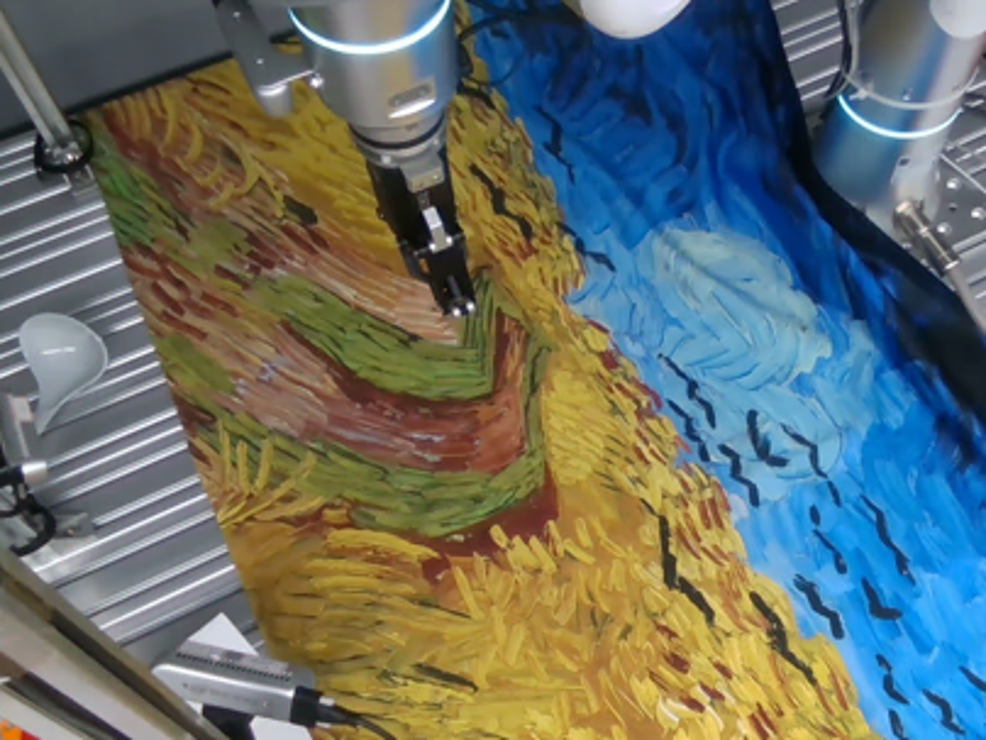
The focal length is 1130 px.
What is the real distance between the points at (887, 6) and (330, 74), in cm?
51.8
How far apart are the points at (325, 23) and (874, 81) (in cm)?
56.4
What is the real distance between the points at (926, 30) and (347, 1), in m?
0.539
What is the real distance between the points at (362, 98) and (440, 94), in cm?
5.3
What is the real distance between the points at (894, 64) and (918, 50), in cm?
2.9
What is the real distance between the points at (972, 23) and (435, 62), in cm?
49.8
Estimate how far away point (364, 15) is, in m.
0.653
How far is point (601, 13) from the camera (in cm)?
63.4
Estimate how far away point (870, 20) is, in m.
1.009
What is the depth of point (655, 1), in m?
0.640
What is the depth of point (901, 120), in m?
1.063
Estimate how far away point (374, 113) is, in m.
0.728
